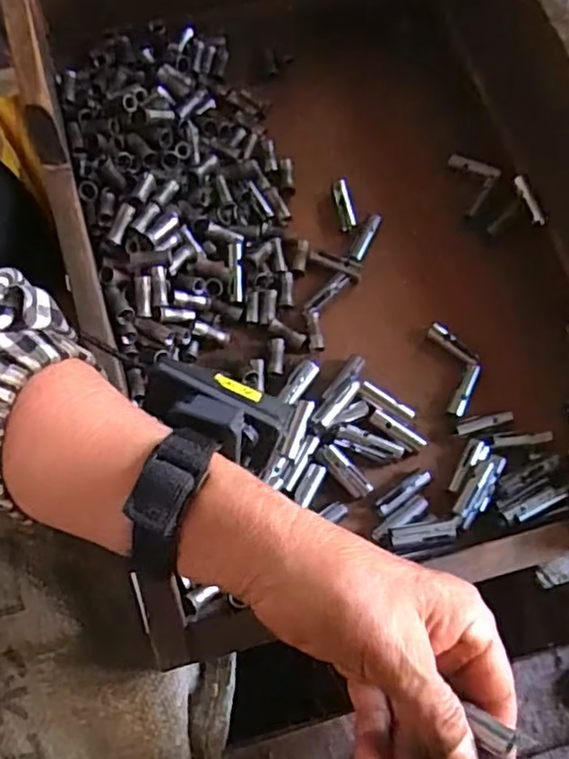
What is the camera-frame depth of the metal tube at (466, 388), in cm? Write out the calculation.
Edge pixels: (475, 363), (452, 418)
Real span across the view: about 3.7 cm
Span in the image = sqrt((475 - 452)^2 + (418 - 363)^2) = 60 px
Focal length: about 660 px
Depth = focal length * real span / span in the image = 660 * 3.7 / 60 = 40.7 cm
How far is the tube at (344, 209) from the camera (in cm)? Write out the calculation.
Edge pixels: (337, 178), (351, 232)
Real span across the view: about 3.9 cm
Span in the image = sqrt((351 - 337)^2 + (232 - 178)^2) = 56 px
Depth = focal length * real span / span in the image = 660 * 3.9 / 56 = 46.0 cm
